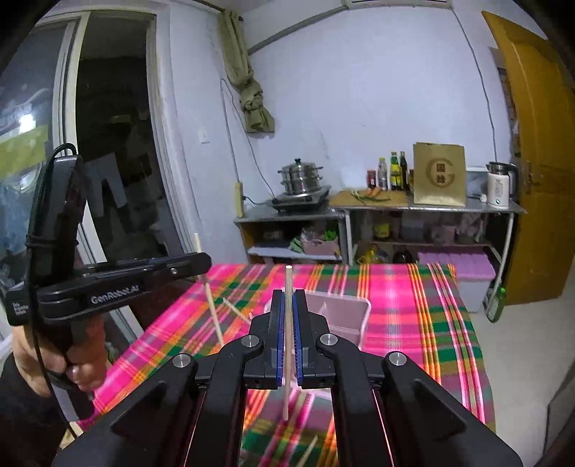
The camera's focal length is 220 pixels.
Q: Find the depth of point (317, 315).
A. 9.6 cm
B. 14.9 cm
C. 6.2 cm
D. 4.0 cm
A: A.
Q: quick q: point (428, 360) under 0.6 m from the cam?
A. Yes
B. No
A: A.
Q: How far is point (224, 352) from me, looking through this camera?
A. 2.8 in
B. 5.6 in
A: A.
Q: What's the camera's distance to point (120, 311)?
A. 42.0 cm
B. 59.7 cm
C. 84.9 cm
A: C.
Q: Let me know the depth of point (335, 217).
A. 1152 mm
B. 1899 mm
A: A.
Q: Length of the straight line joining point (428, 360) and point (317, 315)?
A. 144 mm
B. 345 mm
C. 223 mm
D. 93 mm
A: B.
